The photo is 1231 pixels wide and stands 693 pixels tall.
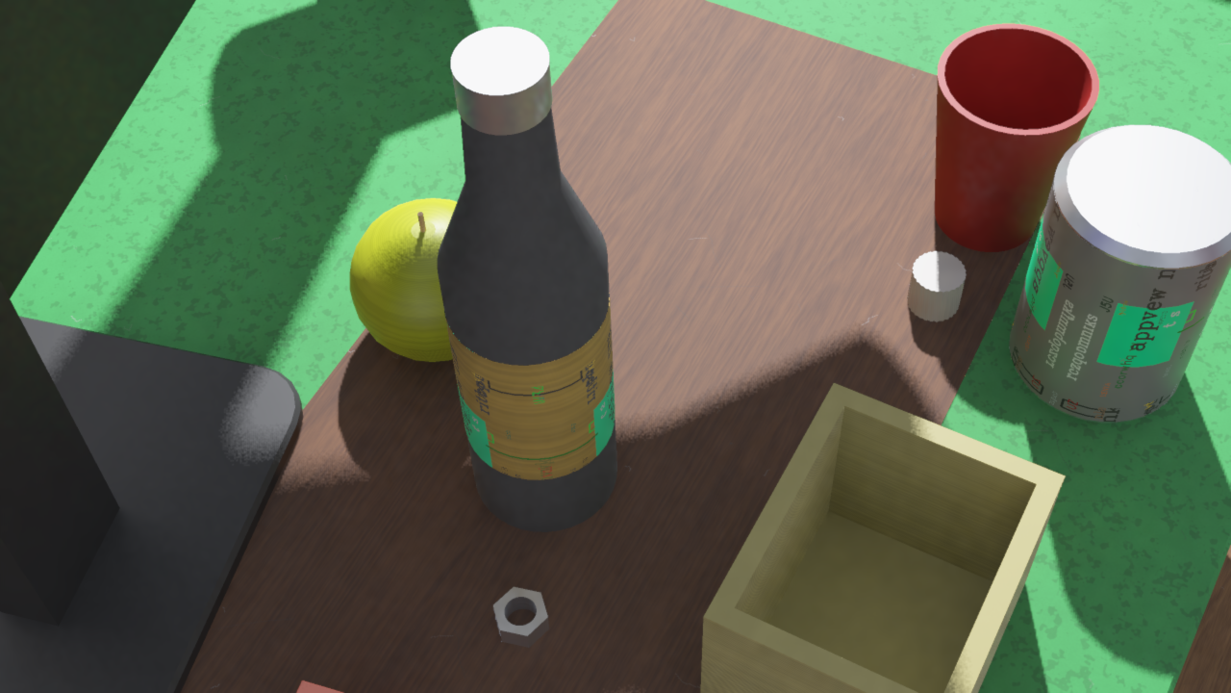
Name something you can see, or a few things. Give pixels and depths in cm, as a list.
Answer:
- nut (517, 603): 62.6 cm
- cap (936, 286): 69.6 cm

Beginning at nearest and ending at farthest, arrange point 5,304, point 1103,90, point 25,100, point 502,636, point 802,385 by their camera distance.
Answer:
point 5,304 → point 25,100 → point 502,636 → point 802,385 → point 1103,90

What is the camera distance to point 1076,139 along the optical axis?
682 mm

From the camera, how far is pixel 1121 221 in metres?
0.60

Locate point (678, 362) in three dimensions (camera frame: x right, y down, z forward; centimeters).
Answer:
(2.8, 0.7, 70.1)

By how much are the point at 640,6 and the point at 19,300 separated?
0.35 metres

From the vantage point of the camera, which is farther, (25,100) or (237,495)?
(237,495)

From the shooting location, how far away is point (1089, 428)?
2.217 feet

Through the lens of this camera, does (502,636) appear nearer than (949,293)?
Yes

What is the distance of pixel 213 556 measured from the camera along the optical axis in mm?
637

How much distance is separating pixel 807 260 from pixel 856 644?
196mm

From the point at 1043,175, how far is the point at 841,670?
0.27m

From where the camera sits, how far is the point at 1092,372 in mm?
648

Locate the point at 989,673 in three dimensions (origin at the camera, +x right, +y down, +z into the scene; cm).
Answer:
(14.3, 12.5, 61.0)

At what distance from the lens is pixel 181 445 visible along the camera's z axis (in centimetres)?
67.0

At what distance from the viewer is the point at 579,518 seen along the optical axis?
2.133ft

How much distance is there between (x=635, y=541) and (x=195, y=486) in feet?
0.60

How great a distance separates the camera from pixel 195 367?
694mm
